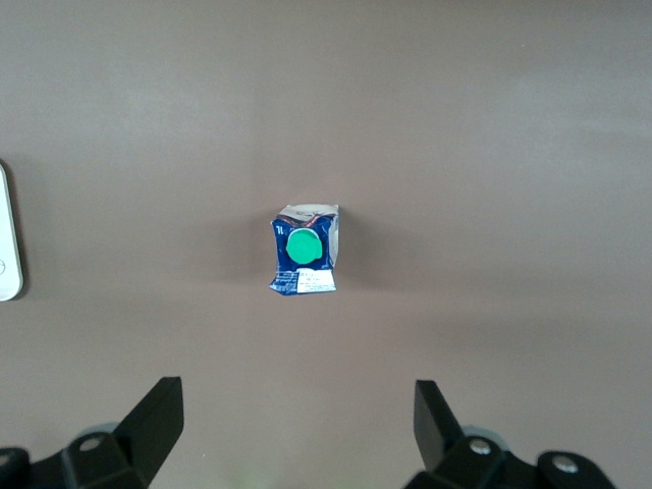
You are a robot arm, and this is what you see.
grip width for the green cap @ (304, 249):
3.3 centimetres.
